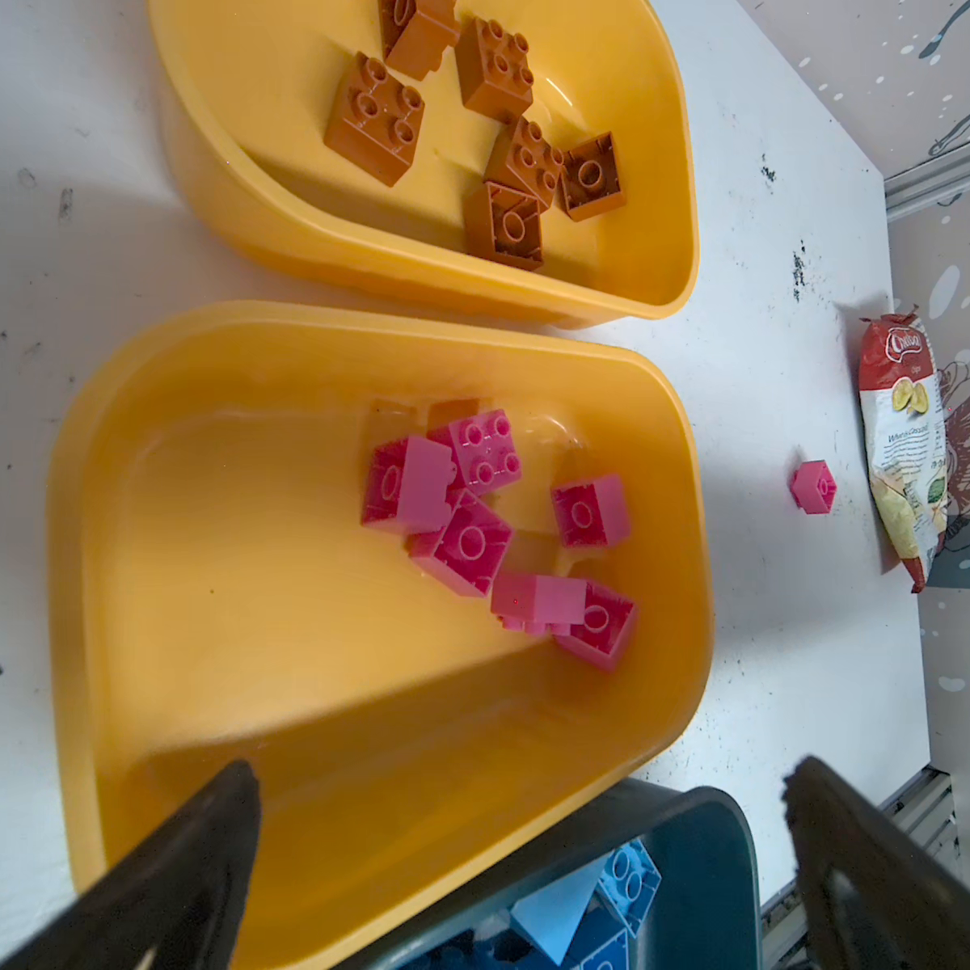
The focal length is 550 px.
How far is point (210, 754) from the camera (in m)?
0.18
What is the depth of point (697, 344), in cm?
40.2
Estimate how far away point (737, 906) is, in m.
0.27
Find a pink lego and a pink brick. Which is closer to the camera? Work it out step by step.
Pink lego: at (592, 507), depth ≈ 27.6 cm
Pink brick: at (403, 496), depth ≈ 19.9 cm
Depths: 19.9 < 27.6
Closer to the camera: pink brick
